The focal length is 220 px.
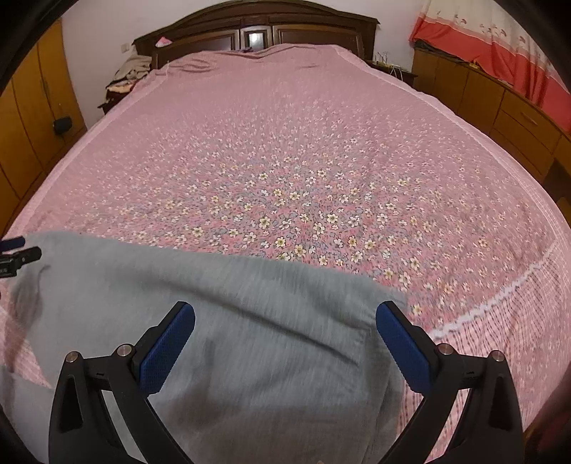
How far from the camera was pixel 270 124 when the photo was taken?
12.39 inches

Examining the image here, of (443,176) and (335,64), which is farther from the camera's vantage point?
(335,64)

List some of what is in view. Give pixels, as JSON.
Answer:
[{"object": "red curtain", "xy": [500, 46]}, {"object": "dark wooden headboard", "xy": [257, 32]}]

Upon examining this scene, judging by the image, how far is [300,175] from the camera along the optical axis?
230 millimetres

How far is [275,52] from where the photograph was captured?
1031 millimetres

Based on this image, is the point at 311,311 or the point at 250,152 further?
the point at 250,152

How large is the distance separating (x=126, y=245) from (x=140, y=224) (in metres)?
0.028

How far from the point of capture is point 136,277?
15.4cm

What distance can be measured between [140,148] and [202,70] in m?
1.073

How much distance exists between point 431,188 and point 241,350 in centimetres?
25.8

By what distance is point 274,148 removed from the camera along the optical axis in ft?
0.875

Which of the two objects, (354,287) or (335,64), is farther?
(335,64)

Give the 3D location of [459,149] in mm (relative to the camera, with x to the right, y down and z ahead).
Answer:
(317, -157, 271)

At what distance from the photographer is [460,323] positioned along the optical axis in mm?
122

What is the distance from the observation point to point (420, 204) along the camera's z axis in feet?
0.644

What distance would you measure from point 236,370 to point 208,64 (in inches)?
59.94

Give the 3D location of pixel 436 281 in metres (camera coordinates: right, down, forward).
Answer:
(0.126, 0.037, 0.145)

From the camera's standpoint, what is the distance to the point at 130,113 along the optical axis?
53.1 cm
